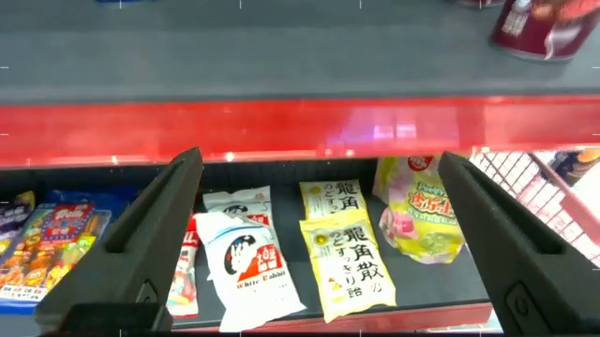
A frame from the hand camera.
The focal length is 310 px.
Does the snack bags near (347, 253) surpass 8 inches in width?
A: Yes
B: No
B: No
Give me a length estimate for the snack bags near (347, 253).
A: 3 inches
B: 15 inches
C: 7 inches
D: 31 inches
C: 7 inches
